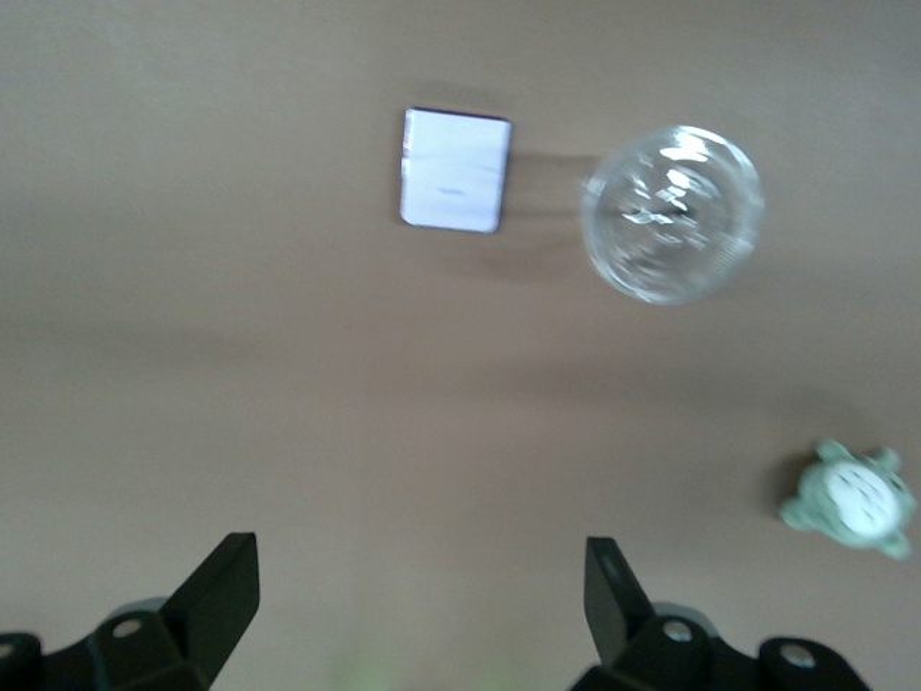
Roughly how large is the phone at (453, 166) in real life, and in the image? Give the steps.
Real span ≈ 8.4 cm
Edges: (447, 227), (459, 114)
Span in the image = √((459 - 447)² + (227 - 114)²) = 114 px
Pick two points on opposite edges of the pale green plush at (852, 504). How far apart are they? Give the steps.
Real span ≈ 8.5 cm
Edges: (842, 542), (865, 455)
Span in the image = √((865 - 842)² + (542 - 455)²) = 90 px
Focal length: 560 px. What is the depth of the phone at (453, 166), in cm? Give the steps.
Depth = focal length · real span / span in the image = 560 · 8.4 / 114 = 41.3 cm
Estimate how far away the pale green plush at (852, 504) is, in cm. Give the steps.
Depth = focal length · real span / span in the image = 560 · 8.5 / 90 = 52.9 cm
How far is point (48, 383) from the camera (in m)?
0.494
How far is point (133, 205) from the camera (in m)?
0.443
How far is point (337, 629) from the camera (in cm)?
59.9
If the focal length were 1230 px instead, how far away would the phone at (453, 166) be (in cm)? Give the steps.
Depth = focal length · real span / span in the image = 1230 · 8.4 / 114 = 90.6 cm
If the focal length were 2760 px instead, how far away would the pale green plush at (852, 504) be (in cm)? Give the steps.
Depth = focal length · real span / span in the image = 2760 · 8.5 / 90 = 260.7 cm
